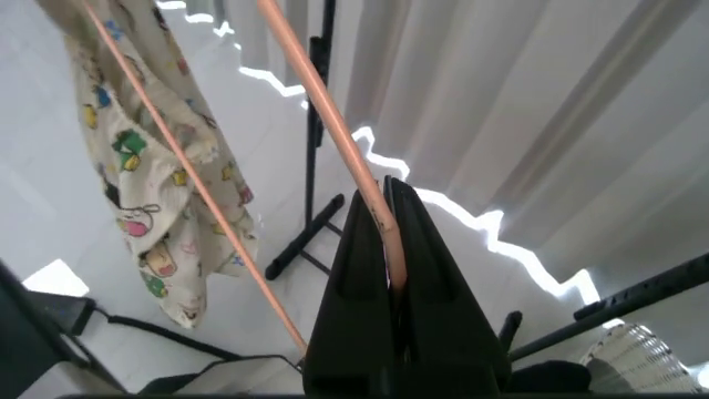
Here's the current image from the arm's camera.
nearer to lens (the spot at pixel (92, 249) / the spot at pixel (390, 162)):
the spot at pixel (92, 249)
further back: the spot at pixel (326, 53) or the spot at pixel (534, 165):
the spot at pixel (534, 165)
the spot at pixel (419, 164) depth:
132.5 centimeters
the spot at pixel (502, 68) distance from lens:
93.5 centimeters
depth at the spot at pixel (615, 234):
101.4 centimeters
